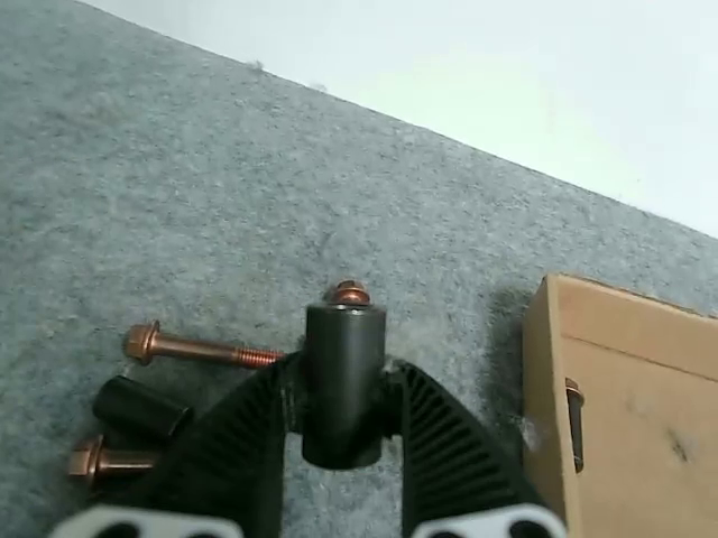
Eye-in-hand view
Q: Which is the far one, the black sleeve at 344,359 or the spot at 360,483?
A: The spot at 360,483.
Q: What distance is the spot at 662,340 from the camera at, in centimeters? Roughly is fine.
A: Around 28 centimeters.
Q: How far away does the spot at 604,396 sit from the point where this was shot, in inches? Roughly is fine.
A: Around 10 inches.
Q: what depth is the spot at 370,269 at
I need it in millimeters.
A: Around 298 millimeters.
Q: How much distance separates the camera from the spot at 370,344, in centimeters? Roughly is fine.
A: Around 12 centimeters.
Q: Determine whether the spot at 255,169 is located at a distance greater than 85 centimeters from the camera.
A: No.
